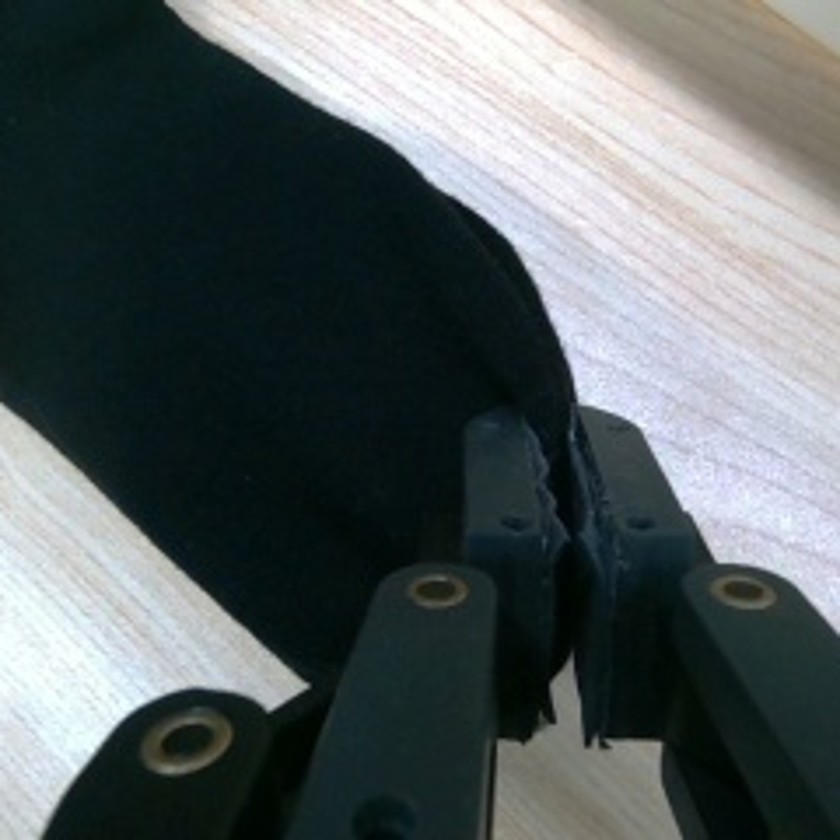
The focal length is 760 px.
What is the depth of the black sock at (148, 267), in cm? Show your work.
Real span ≈ 8.2 cm
Edge pixels: (34, 423), (281, 87)
Span in pixels = √((281 − 34)² + (423 − 87)²) = 417 px
Distance from the camera = focal length × real span / span in pixels = 760 × 8.2 / 417 = 14.9 cm
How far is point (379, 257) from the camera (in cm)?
13.9
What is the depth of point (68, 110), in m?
0.160
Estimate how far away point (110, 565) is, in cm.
14.3
